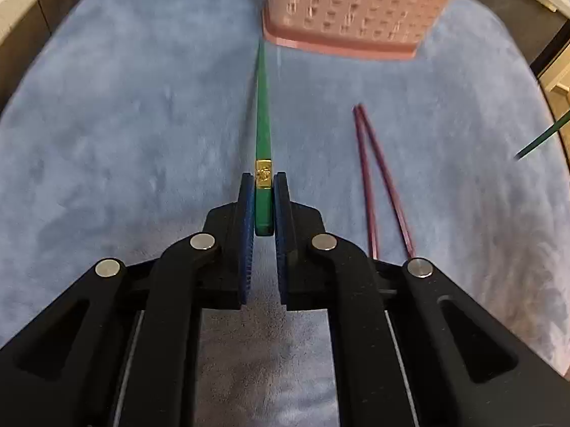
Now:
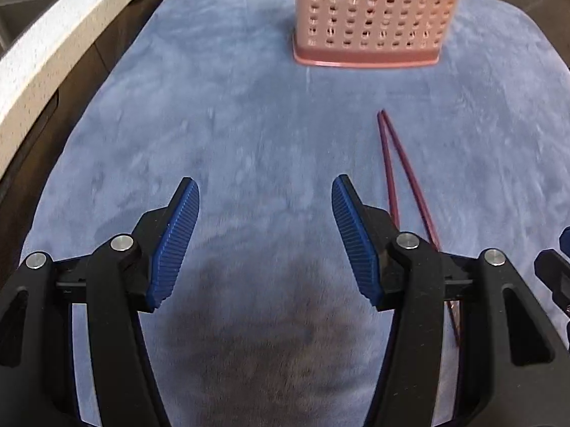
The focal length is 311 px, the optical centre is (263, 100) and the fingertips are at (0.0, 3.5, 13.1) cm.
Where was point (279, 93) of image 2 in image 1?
[247, 75]
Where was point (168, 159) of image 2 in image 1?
[118, 148]
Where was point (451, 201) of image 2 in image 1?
[426, 207]
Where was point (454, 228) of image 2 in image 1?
[428, 237]
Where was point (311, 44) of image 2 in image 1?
[286, 22]
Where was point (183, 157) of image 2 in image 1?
[135, 146]
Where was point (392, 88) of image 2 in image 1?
[369, 81]
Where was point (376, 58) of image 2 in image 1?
[354, 46]
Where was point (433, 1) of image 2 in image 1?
out of view
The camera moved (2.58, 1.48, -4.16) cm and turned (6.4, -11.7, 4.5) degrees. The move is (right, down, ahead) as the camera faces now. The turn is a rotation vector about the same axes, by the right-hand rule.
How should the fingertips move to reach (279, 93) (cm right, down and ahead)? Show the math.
Same point in image 1: (247, 75)
Lens distortion: small
Without the rotation = (247, 75) rotated by (-6.4, 11.7, -4.5) degrees = (310, 109)
Parallax in x = 310 - 279 = 31 px
Pixels from centre = 310 - 263 = 47 px
Depth = (focal length · move right - pixels from centre · move ahead) / parallax = (311 · 2.58 - 47 · (-4.16)) / 31 = (802.38 - (-195.52)) / 31 = 997.9 / 31 = 32.2 cm
Right of the camera = (x - centre x) · depth / focal length = (279 - 263) · 32.2 / 311 = 1.7 cm
Down from the camera = (y - centre y) · depth / focal length = (93 - 100) · 32.2 / 311 = -0.7 cm
Offset = (right, down, depth) - fingertips = (1.7, -0.7, 32.2) - (0.0, 3.5, 13.1) = (1.7, -4.2, 19.1) cm
Would closing now pinch that exact spot? no
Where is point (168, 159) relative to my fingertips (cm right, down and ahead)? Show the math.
Same point in image 1: (118, 148)
Lens distortion: significant, but it mostly cancels in the depth
Without the rotation = (118, 148) rotated by (-6.4, 11.7, -4.5) degrees = (192, 188)
Parallax in y = 188 - 159 = 29 px
Pixels from centre = 188 - 100 = 88 px
Depth = (focal length · move down - pixels from centre · move ahead) / parallax = (311 · 1.48 - 88 · (-4.16)) / 29 = (460.28 - (-366.08)) / 29 = 826.36 / 29 = 28.5 cm
Right of the camera ≈ -9.1 cm
Down from the camera ≈ 5.7 cm
Offset = (right, down, depth) - fingertips = (-9.1, 5.7, 28.5) - (0.0, 3.5, 13.1) = (-9.1, 2.2, 15.4) cm
Would closing now pinch that exact spot? no
